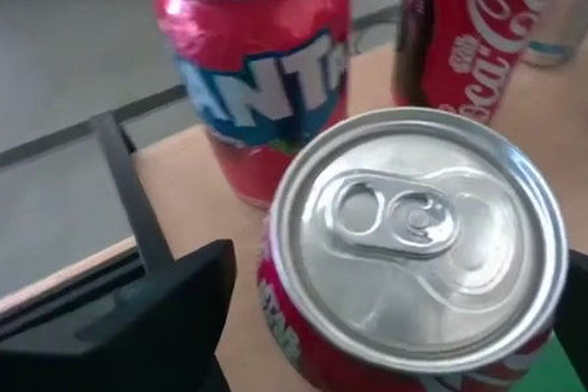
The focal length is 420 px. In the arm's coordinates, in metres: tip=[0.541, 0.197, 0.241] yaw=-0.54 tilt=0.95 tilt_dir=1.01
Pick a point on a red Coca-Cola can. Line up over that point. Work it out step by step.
Red Coca-Cola can: pixel (416, 260)
Where the gripper would land: (386, 259)
Gap right in the image ≈ 0.002 m
Gap up in the image ≈ -0.013 m
Image right, in the arm's axes = (cos(yaw), sin(yaw)) = (cos(-0.54), sin(-0.54)) = (0.858, -0.514)
Image up, in the arm's axes = (-sin(yaw), cos(yaw)) = (0.514, 0.858)
Move = gap right · image right + gap up · image up = 0.002 · (0.858, -0.514) + (-0.013) · (0.514, 0.858) = (-0.005, -0.012) m
Goal = tip + move = (0.541, 0.197) + (-0.005, -0.012) = (0.536, 0.185) m
Length of the move = √((-0.005)² + (-0.012)²) = 0.013 m
Lined up before moving (within 0.02 m)? 0.013 < 0.02, so yes
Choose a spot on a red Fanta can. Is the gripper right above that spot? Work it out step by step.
Red Fanta can: pixel (255, 72)
Where the gripper would land: (386, 259)
Gap right in the image ≈ -0.039 m
Gap up in the image ≈ 0.056 m
Image right, in the arm's axes = (cos(yaw), sin(yaw)) = (cos(-0.54), sin(-0.54)) = (0.858, -0.514)
Image up, in the arm's axes = (-sin(yaw), cos(yaw)) = (0.514, 0.858)
Move = gap right · image right + gap up · image up = -0.039 · (0.858, -0.514) + 0.056 · (0.514, 0.858) = (-0.005, 0.068) m
Goal = tip + move = (0.541, 0.197) + (-0.005, 0.068) = (0.536, 0.265) m
Length of the move = √((-0.005)² + 0.068²) = 0.068 m
Lined up (within 0.02 m)? 0.068 ≥ 0.02, so no
